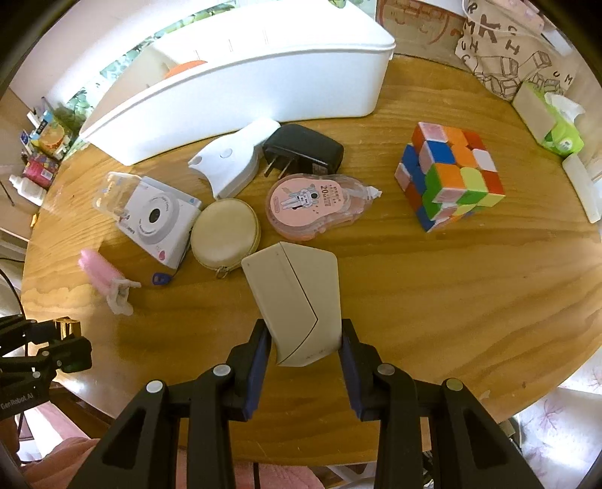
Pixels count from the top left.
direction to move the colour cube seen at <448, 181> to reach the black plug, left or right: left
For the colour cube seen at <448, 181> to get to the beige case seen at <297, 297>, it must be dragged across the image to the left.
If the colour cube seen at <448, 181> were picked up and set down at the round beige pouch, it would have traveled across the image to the left.
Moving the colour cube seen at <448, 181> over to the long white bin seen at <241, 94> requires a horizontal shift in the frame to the left.
